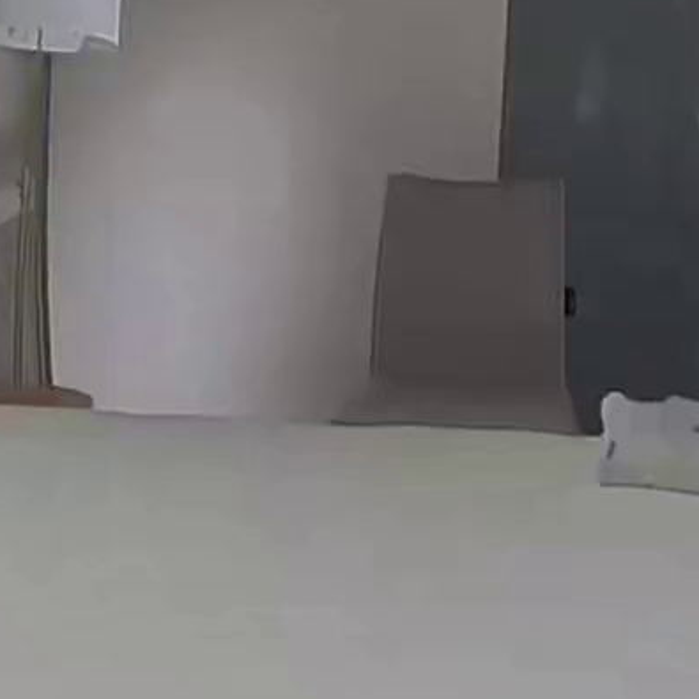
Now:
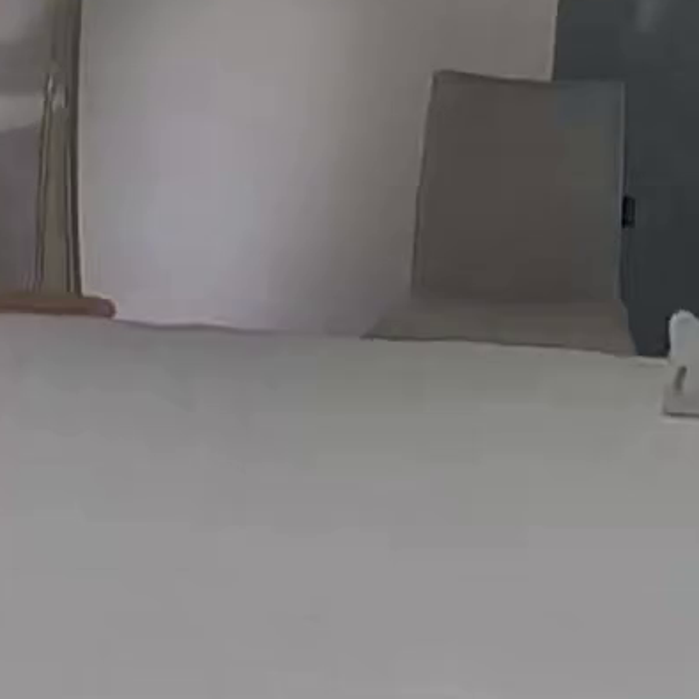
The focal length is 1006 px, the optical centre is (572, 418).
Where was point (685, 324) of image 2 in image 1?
[616, 404]
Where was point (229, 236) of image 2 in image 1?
[193, 328]
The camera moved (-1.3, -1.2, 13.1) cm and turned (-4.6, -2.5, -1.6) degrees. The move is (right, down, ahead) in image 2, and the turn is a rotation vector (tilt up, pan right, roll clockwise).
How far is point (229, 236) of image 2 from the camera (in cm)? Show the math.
Same point in image 1: (193, 328)
Lens distortion: too large to triangulate
Depth by eye: about 265.2 cm
